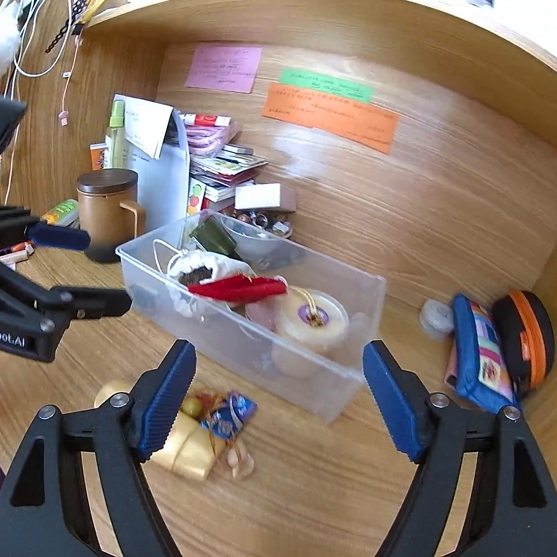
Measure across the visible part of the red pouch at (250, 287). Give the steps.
Real span ~ 6.8 cm
Endpoints: (202, 296), (284, 281)
Apparent span = sqrt((284 - 202)**2 + (296 - 281)**2) = 83 px
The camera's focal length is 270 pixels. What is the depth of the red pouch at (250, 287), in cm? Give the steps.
Distance = focal length * real span / apparent span = 270 * 6.8 / 83 = 22.1 cm
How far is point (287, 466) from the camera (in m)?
0.18
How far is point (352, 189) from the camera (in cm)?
38.6
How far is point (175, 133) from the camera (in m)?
0.31
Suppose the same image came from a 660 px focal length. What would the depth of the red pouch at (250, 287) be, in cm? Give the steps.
Distance = focal length * real span / apparent span = 660 * 6.8 / 83 = 54.1 cm
